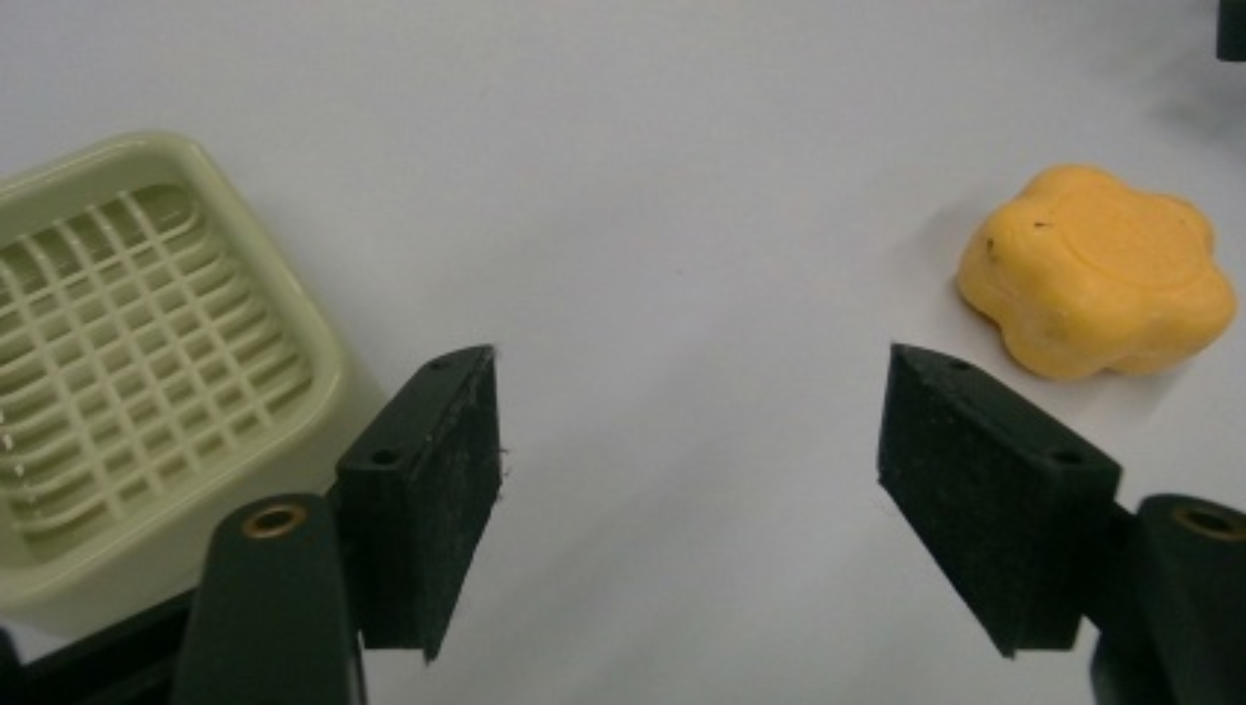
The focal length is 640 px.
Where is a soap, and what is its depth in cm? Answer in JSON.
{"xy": [1103, 271], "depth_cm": 16.3}
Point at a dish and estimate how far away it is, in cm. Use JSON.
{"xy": [151, 353], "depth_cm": 16.2}
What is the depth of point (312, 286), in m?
0.195
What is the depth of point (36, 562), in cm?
13.5
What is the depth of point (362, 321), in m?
0.189
